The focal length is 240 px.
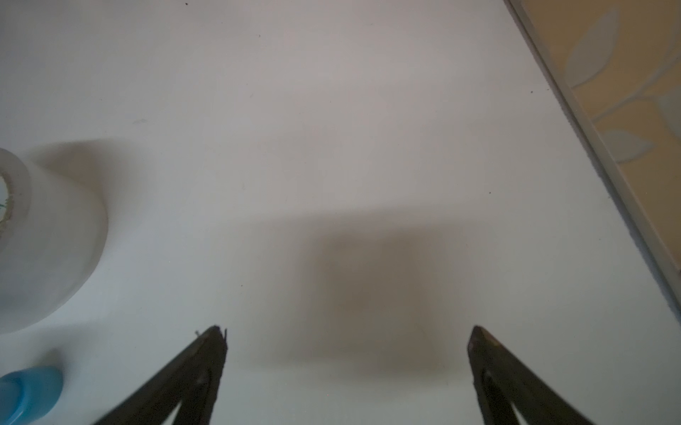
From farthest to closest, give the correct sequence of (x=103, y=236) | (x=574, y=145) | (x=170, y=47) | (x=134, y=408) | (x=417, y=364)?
(x=170, y=47) > (x=574, y=145) > (x=103, y=236) > (x=417, y=364) > (x=134, y=408)

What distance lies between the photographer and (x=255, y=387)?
0.466ft

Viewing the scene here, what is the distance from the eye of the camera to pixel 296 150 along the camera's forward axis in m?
0.20

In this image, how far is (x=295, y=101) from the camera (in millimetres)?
225

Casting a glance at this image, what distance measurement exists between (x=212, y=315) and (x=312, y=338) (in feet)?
0.22

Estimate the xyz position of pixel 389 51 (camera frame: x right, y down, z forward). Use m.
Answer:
(0.046, -0.155, 0.253)

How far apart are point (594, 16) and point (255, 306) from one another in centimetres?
36.8

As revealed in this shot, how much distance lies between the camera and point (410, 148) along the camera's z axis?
0.679 feet

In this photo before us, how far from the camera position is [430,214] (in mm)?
184

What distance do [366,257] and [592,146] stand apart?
25.1cm

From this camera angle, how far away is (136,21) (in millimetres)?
266

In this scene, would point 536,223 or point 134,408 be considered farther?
point 536,223

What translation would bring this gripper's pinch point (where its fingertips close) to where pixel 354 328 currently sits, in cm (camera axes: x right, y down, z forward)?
(0.5, 2.2, 5.9)

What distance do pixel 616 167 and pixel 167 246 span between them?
0.38m

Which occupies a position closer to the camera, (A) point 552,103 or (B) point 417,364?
(B) point 417,364

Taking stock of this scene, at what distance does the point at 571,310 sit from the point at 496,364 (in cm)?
13.3

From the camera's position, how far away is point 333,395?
141mm

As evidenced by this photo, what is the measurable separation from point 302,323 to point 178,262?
0.10 metres

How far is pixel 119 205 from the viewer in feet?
0.60

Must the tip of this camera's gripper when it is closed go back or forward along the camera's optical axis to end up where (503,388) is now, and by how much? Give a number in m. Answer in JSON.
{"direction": "back", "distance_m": 0.020}

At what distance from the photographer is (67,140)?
204 millimetres

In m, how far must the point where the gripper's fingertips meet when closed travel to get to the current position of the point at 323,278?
0.07

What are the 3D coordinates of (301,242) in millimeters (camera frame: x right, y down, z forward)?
(-32, 24, 174)

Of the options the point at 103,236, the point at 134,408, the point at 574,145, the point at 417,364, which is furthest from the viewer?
the point at 574,145

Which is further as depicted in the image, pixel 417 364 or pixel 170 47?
pixel 170 47

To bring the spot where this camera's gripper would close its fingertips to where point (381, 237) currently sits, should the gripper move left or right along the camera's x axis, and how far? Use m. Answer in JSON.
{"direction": "right", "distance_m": 0.026}

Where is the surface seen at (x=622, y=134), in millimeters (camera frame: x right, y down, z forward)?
(245, -61, 211)
